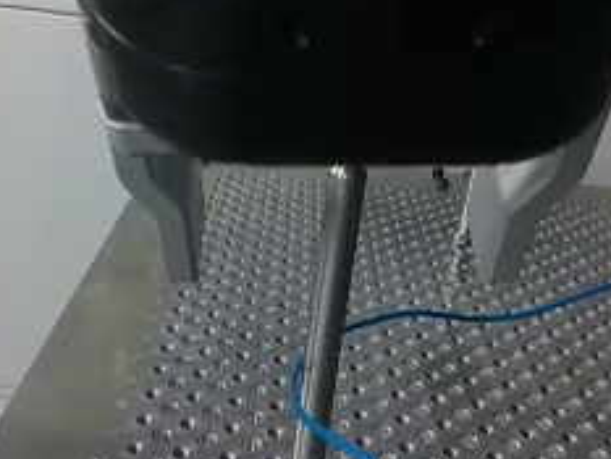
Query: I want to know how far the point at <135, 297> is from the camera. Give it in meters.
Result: 0.460 m
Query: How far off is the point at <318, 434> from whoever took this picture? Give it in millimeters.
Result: 268 mm
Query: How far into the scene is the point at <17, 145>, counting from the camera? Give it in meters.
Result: 1.225 m
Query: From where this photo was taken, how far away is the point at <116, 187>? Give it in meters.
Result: 1.258 m
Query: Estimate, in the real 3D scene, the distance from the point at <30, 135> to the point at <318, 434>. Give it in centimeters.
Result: 106.3 cm
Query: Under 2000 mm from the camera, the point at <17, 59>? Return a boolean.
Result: true
